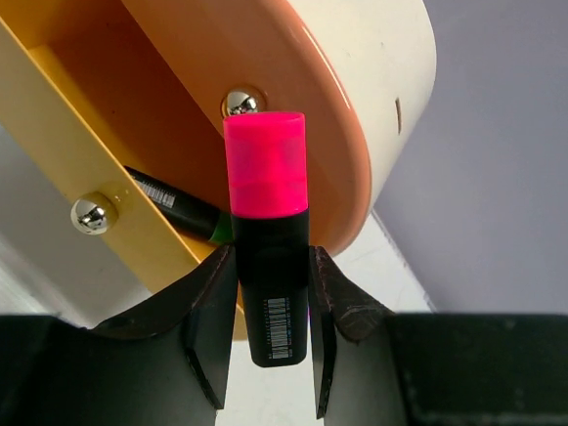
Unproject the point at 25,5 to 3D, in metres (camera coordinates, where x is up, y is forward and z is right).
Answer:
(0.106, 0.193, -0.131)

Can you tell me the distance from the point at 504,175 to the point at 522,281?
0.186 meters

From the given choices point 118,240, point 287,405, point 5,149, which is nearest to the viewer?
point 118,240

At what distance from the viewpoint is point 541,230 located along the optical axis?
509mm

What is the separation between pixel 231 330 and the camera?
0.461 ft

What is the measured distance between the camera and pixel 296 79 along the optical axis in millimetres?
179

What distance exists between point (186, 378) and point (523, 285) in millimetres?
630

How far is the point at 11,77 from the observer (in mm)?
182

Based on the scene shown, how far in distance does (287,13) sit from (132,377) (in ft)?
0.521

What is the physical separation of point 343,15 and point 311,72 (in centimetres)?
4.5

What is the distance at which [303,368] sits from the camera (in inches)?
17.57

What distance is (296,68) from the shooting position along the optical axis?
0.176m

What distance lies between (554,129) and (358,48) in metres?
0.360

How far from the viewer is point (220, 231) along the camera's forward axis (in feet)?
0.909

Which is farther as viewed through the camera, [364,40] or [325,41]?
[364,40]

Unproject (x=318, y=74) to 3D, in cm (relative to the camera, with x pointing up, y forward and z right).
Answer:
(6.3, 17.4, 1.6)

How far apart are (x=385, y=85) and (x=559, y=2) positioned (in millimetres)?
294

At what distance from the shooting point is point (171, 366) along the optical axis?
0.070 metres

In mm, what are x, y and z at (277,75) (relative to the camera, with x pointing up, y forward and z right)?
(65, 182, -3)

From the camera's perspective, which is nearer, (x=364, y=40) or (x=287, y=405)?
(x=364, y=40)

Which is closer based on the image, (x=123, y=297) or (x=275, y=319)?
(x=275, y=319)

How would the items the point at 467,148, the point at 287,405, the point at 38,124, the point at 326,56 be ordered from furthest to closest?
the point at 467,148
the point at 287,405
the point at 38,124
the point at 326,56

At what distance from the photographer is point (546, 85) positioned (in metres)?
0.411
